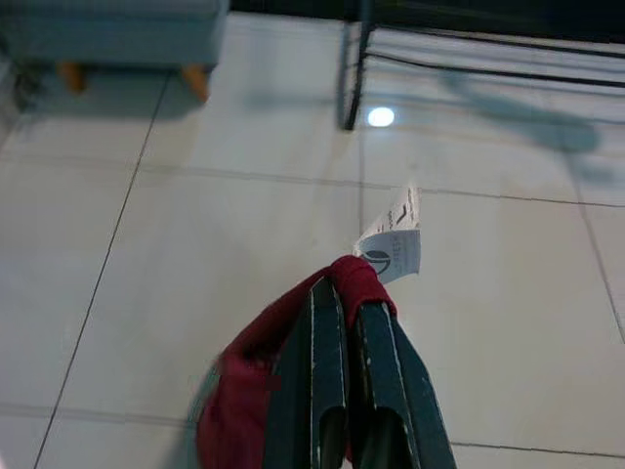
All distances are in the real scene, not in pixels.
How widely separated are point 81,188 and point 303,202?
0.505 metres

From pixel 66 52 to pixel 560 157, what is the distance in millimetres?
1226

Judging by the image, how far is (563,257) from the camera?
3.050 feet

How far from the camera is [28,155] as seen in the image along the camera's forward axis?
0.924m

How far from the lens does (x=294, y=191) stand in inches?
36.84

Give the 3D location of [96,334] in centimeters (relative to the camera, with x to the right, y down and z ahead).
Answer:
(-43.4, 20.1, 77.8)

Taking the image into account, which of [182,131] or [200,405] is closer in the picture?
[200,405]

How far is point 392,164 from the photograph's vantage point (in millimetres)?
987

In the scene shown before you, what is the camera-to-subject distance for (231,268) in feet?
2.784

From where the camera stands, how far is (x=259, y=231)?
888 millimetres

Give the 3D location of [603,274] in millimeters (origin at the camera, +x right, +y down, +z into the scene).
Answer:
(664, 97, 919)

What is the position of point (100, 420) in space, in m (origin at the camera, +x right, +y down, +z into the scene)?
(-0.398, 0.346, 0.726)

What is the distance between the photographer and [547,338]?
0.839m

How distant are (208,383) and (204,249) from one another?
0.274 meters

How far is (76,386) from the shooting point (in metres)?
0.741

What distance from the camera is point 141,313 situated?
0.799 m

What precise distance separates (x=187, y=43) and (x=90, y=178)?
0.377 m

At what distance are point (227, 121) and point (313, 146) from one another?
23.1 cm

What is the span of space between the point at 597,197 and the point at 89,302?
122.0 cm
